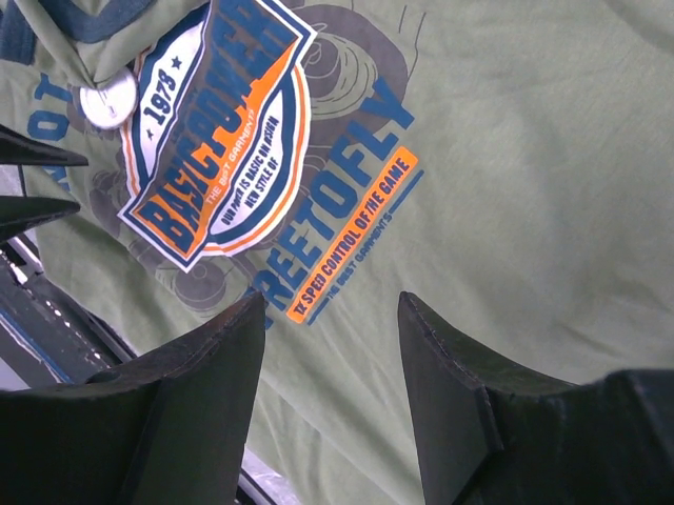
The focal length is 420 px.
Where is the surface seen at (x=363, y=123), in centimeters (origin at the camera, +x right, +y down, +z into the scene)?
(1.0, -6.6, 21.6)

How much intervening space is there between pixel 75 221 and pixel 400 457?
280 millimetres

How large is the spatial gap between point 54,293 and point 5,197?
0.162m

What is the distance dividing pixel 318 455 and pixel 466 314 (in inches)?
6.55

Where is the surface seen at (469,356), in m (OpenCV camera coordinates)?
(0.026, 0.022, 0.087)

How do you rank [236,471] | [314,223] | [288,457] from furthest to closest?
[288,457] > [314,223] > [236,471]

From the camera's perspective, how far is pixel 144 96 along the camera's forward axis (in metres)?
0.253

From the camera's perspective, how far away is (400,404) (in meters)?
0.269

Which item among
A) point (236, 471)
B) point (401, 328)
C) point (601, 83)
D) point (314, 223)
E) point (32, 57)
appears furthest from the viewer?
point (32, 57)

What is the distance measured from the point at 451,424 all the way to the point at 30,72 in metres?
0.335

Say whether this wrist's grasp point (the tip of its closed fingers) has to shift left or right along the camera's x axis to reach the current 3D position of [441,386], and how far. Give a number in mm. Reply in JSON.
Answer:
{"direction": "right", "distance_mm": 24}

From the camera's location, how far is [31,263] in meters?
0.365

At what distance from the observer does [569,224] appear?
0.659ft

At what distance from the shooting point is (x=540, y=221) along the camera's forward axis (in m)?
0.205

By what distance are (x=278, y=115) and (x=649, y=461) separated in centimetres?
22.5

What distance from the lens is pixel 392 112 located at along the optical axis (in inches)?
8.23

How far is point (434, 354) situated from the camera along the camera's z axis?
0.089 meters

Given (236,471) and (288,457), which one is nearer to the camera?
(236,471)

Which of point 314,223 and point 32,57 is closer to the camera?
point 314,223

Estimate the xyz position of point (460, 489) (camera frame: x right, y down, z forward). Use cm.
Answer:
(2.1, 4.3, 7.4)

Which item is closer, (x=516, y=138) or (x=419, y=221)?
(x=516, y=138)

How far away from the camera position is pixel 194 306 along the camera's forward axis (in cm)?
27.6

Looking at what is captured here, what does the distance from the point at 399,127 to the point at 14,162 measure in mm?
189

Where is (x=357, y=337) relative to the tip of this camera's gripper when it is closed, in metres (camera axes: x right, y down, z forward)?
(0.013, 0.036, 0.113)

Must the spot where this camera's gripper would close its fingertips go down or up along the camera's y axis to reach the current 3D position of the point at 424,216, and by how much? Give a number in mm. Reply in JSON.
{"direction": "up", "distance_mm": 37}

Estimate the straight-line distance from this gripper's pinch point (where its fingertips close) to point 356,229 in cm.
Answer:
9.4

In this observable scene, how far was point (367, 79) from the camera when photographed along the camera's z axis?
0.208 meters
